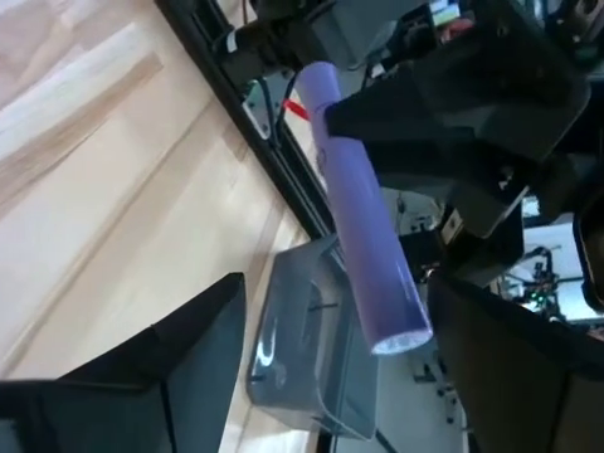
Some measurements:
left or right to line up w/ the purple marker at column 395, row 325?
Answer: right
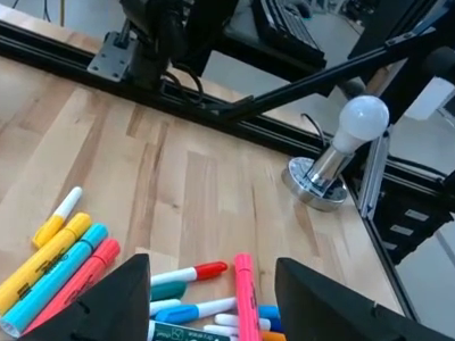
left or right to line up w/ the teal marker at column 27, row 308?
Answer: left
